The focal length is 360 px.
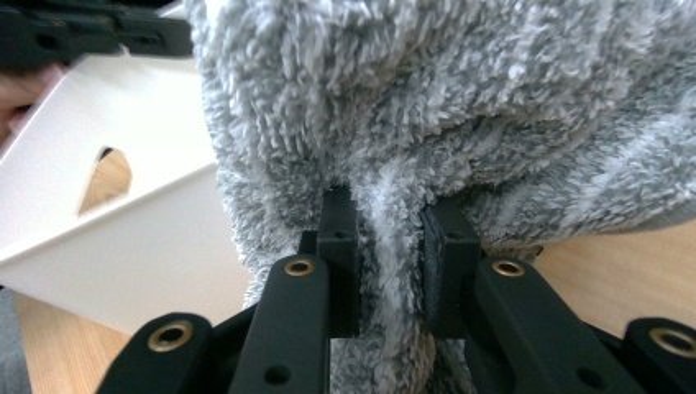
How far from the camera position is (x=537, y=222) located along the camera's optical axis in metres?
0.089

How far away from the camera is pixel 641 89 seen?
0.264 ft

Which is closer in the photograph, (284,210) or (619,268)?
(284,210)

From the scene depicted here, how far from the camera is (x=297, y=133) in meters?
0.077

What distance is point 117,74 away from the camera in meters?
0.241

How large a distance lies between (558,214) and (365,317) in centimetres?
5.3

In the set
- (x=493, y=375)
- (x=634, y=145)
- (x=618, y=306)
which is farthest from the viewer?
(x=618, y=306)

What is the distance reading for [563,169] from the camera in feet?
0.283

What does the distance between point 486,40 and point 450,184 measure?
3.2cm

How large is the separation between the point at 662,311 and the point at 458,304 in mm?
153

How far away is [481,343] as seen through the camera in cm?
6.7

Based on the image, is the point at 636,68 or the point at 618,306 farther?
the point at 618,306

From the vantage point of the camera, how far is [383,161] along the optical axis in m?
0.084

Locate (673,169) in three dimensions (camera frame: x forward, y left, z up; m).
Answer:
(0.078, -0.072, 0.006)

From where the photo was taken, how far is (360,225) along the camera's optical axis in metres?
0.085

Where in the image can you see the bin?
(123, 238)

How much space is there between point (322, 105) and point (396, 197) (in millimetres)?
26

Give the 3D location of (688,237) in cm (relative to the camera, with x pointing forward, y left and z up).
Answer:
(17.9, -17.2, -2.1)
